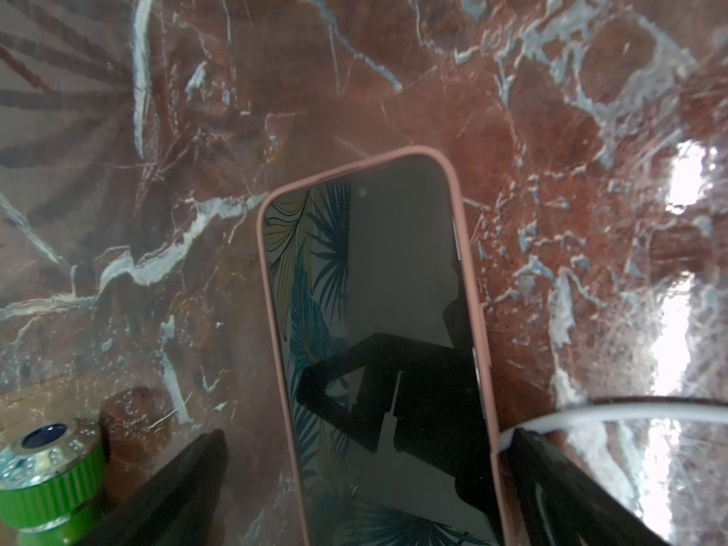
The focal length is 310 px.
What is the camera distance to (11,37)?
6.82 inches

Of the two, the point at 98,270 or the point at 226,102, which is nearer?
the point at 226,102

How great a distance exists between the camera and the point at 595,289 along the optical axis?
0.090 m

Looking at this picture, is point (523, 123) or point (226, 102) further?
point (226, 102)

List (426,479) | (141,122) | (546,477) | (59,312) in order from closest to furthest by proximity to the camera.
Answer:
(546,477) < (426,479) < (141,122) < (59,312)

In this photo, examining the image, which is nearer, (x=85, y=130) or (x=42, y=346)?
(x=85, y=130)

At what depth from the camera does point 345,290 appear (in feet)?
0.376

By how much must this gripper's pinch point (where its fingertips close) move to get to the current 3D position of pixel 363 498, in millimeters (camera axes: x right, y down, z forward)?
(-1, 31, 21)

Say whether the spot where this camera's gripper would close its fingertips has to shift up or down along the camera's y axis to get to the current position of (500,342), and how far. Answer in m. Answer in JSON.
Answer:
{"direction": "up", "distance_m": 0.029}

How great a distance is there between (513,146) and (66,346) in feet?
0.799

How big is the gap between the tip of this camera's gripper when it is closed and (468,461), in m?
0.037

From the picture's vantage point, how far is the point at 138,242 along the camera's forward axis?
0.151 metres

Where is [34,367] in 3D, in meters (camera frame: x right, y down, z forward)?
(-0.201, 0.054, 0.188)

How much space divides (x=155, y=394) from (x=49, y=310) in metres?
0.091

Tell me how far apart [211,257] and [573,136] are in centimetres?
14.1

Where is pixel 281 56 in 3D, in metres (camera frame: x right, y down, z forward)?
(-0.032, -0.079, 0.119)

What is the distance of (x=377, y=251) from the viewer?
0.111 meters

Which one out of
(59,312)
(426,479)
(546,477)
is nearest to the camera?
(546,477)

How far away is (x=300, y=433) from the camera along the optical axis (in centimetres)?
12.6

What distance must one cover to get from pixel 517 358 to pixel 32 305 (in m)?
0.263

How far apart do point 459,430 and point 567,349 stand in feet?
0.140

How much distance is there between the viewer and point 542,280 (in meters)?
0.094

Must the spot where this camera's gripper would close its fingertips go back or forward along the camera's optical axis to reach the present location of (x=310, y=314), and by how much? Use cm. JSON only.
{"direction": "forward", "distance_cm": 2.5}

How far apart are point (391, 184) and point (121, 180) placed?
0.453 ft

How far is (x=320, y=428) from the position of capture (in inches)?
4.81

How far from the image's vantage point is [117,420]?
0.543 feet

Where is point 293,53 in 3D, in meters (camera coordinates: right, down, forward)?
(-0.027, -0.079, 0.117)
